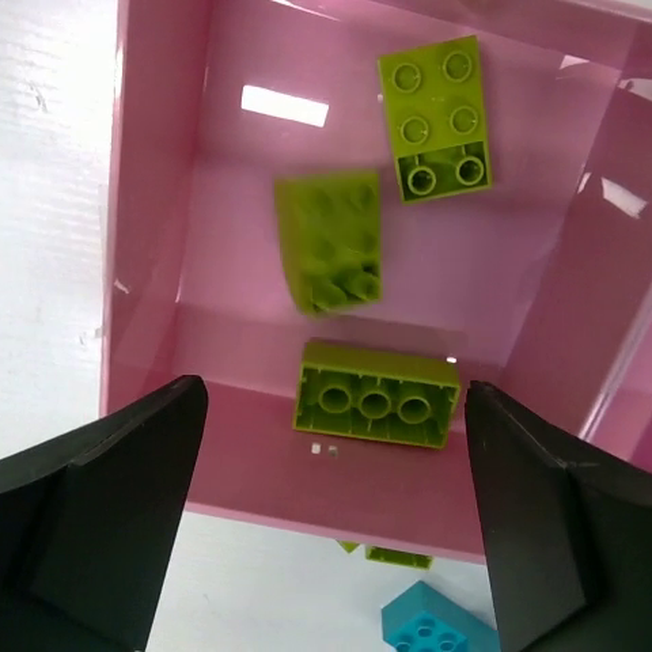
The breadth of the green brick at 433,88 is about 3.1 cm.
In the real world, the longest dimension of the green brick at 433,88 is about 4.7 cm.
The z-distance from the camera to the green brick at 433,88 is 17.1 cm.
